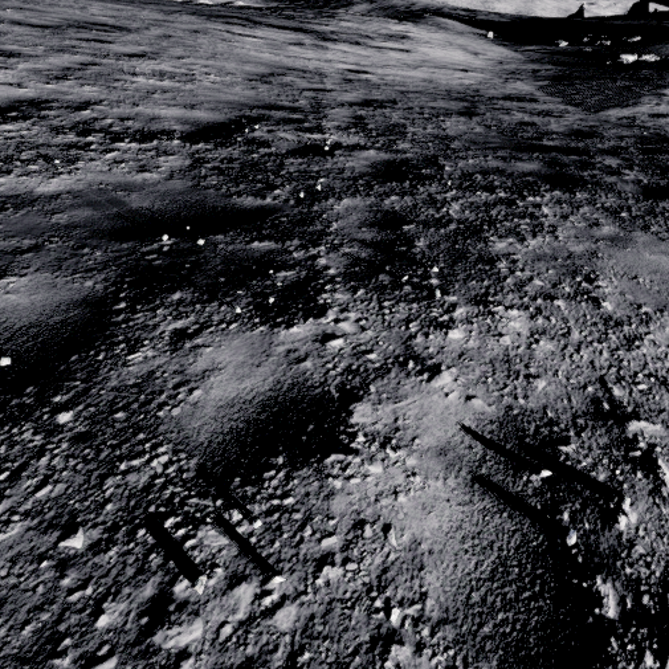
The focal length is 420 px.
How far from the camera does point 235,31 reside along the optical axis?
11747 millimetres

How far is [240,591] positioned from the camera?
3.96 ft

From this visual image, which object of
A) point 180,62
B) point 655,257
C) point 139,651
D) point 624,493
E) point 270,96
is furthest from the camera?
point 180,62

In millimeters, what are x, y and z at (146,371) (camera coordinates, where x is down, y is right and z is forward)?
(163, -822, 1795)

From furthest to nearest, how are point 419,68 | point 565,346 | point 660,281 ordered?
1. point 419,68
2. point 660,281
3. point 565,346

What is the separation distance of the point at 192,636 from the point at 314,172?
4.03 m

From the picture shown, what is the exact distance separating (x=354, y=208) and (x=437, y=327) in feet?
5.57

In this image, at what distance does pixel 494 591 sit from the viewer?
1.33 m

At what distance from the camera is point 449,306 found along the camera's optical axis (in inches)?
98.2

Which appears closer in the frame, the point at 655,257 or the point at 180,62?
the point at 655,257

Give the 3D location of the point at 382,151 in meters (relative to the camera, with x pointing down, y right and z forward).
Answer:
(-2.26, 0.58, 5.36)

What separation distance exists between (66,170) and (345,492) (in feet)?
11.7

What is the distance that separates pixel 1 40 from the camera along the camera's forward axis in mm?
6305

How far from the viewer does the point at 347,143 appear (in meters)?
5.41

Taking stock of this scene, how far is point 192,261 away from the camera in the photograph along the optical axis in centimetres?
254

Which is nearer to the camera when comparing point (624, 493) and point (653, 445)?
point (624, 493)

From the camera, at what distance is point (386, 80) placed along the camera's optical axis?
1097cm

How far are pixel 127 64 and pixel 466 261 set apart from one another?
677cm

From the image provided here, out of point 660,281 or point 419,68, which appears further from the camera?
point 419,68

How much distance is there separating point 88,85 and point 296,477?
6199 mm

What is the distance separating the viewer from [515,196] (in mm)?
4487

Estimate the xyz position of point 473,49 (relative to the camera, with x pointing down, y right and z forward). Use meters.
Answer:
(-14.07, 6.81, 21.74)

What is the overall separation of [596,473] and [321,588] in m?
1.22
